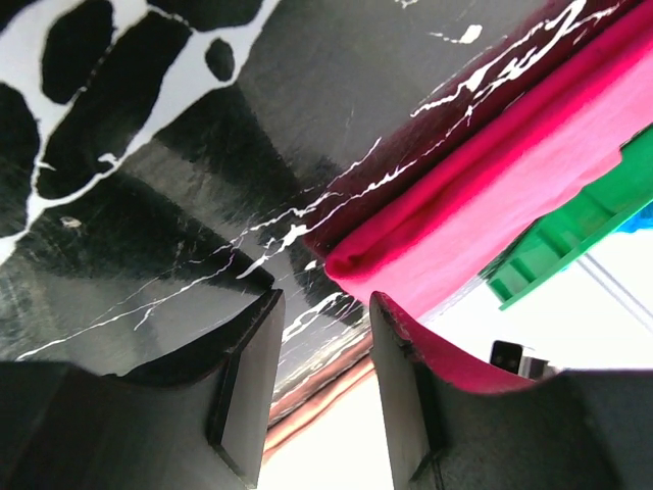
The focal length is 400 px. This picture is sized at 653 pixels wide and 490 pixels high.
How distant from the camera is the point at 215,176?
0.081m

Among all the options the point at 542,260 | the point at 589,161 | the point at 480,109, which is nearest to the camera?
the point at 480,109

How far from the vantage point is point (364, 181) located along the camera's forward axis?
0.404 ft

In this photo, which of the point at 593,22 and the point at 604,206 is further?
the point at 604,206

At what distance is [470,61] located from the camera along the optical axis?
0.105 meters

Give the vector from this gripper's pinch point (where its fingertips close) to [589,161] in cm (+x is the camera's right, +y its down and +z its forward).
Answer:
(16.5, -7.3, 9.6)

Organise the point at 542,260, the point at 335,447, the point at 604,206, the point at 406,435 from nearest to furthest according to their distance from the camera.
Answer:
the point at 406,435 < the point at 604,206 < the point at 542,260 < the point at 335,447

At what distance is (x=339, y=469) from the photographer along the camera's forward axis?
0.633 meters

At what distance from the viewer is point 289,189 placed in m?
0.101

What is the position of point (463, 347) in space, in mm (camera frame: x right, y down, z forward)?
(270, 196, 787)

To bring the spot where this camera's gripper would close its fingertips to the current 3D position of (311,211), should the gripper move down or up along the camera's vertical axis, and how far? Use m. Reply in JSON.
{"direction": "up", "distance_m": 0.030}

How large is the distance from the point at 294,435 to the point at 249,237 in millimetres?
463

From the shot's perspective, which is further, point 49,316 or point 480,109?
point 480,109

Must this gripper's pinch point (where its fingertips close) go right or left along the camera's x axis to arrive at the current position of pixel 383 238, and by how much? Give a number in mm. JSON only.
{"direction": "right", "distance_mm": 22}

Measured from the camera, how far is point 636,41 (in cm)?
13.5

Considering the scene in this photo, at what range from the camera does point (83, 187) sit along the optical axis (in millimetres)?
64

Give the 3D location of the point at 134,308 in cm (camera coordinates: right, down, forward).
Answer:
(-5.0, 1.5, 10.2)

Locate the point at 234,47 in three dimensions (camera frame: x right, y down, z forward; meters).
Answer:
(-0.015, -0.031, 0.061)

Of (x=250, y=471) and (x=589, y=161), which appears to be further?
(x=589, y=161)

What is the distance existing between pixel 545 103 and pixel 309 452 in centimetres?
55.3

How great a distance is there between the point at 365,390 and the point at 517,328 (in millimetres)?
426

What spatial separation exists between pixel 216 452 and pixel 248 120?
0.196 feet

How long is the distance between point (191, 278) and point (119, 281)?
0.066 feet

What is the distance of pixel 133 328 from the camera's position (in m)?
0.109

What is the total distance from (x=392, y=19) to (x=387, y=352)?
3.01 inches

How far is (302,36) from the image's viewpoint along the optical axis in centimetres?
6.7

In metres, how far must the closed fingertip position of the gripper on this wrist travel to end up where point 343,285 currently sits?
0.011
